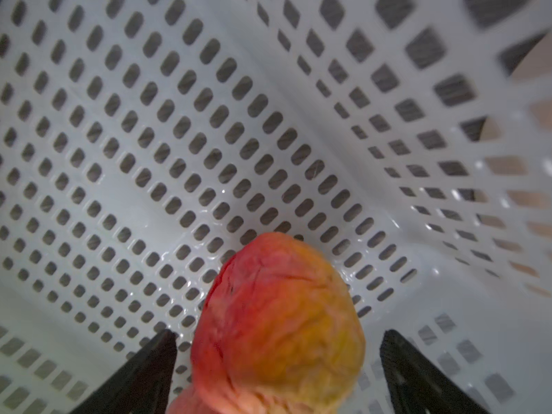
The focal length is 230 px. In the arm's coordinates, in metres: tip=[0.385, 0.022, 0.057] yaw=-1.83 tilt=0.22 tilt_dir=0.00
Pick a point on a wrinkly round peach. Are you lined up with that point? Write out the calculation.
Wrinkly round peach: pixel (274, 297)
Spot straight below the gripper: (286, 341)
Offset right in the image ≈ -0.003 m
Offset up in the image ≈ 0.027 m
Image right, in the arm's axes = (cos(yaw), sin(yaw)) = (cos(-1.83), sin(-1.83)) = (-0.256, -0.967)
Image up, in the arm's axes = (-sin(yaw), cos(yaw)) = (0.967, -0.256)
Move = offset right × image right + offset up × image up = -0.003 × (-0.256, -0.967) + 0.027 × (0.967, -0.256) = (0.027, -0.004) m
Goal = tip + move = (0.385, 0.022) + (0.027, -0.004) = (0.412, 0.018) m
Distance to move = √(0.027² + (-0.004)²) = 0.027 m
Lined up (within 0.02 m)? 0.027 ≥ 0.02, so no
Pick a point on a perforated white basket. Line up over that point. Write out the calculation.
Perforated white basket: pixel (145, 143)
Spot straight below the gripper: (286, 341)
Offset right in the image ≈ -0.068 m
Offset up in the image ≈ 0.074 m
Image right, in the arm's axes = (cos(yaw), sin(yaw)) = (cos(-1.83), sin(-1.83)) = (-0.256, -0.967)
Image up, in the arm's axes = (-sin(yaw), cos(yaw)) = (0.967, -0.256)
Move = offset right × image right + offset up × image up = -0.068 × (-0.256, -0.967) + 0.074 × (0.967, -0.256) = (0.089, 0.047) m
Goal = tip + move = (0.385, 0.022) + (0.089, 0.047) = (0.474, 0.069) m
Distance to move = √(0.089² + 0.047²) = 0.101 m
Lined up already (within 0.02 m)? 0.101 ≥ 0.02, so no
